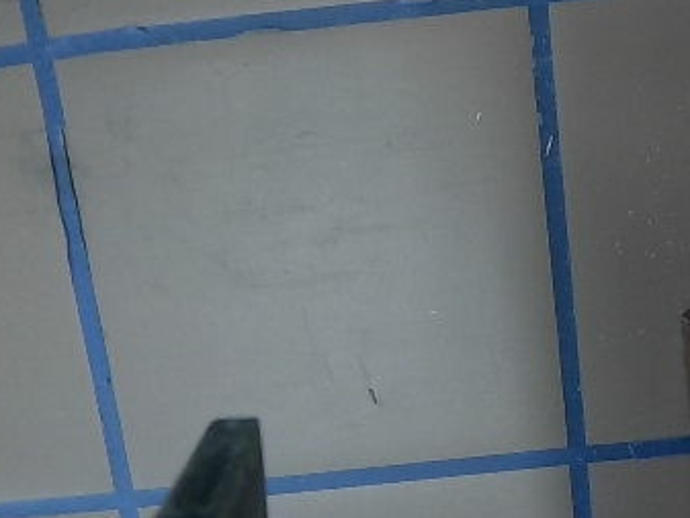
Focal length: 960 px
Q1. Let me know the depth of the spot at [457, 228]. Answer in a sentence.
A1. I'd estimate 46.8 cm.

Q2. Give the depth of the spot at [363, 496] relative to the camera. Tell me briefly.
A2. 51.1 cm, roughly.

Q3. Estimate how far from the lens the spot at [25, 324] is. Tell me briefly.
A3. About 51.1 cm.

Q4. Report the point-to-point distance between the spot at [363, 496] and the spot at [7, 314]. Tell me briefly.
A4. Roughly 20.2 cm.

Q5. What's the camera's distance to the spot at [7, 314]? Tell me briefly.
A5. Roughly 51.1 cm.

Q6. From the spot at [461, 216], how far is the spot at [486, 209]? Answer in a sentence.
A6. I get 1.2 cm.

